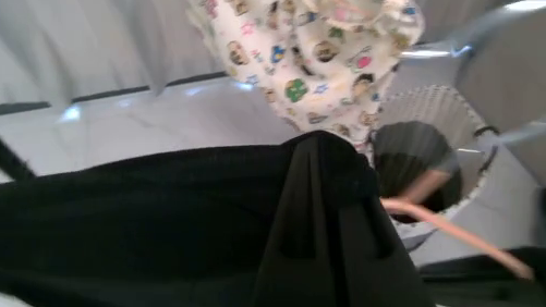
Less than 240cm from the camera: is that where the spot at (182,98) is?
yes
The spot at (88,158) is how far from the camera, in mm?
approx. 1451mm
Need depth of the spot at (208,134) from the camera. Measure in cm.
approx. 153.6cm
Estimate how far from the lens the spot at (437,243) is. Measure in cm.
approx. 125.9cm
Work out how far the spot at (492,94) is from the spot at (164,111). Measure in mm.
approx. 1479mm
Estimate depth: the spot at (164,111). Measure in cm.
approx. 160.0cm
